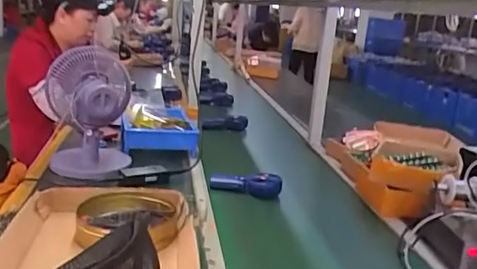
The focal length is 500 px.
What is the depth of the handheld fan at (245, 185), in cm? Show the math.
Endpoints: (209, 186), (282, 186)
Real span ≈ 18.4 cm
Span in pixels = 282 − 209 = 73 px
Distance from the camera = focal length × real span ÷ span in pixels = 500 × 18.4 ÷ 73 = 126.0 cm
